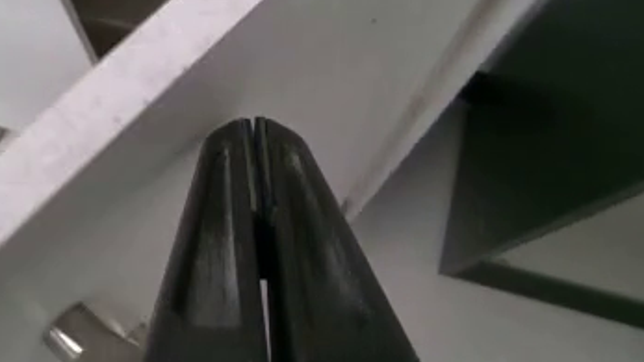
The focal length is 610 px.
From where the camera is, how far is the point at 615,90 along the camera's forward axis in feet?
2.005

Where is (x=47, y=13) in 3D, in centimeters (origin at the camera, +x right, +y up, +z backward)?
(-23.2, 14.2, -47.8)

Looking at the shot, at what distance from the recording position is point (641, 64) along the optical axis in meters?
0.579

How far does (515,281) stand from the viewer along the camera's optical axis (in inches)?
38.80

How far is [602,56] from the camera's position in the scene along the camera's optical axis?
650 millimetres

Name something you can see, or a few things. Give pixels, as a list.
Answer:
- handle (91, 340)

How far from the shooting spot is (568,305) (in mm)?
1014

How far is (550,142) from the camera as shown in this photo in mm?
725

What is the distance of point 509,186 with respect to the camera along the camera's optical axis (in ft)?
2.682

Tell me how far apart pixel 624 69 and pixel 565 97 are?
111 mm

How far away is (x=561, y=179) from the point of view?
67.8 centimetres

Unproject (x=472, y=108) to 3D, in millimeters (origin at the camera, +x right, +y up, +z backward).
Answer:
(240, 120, -1057)
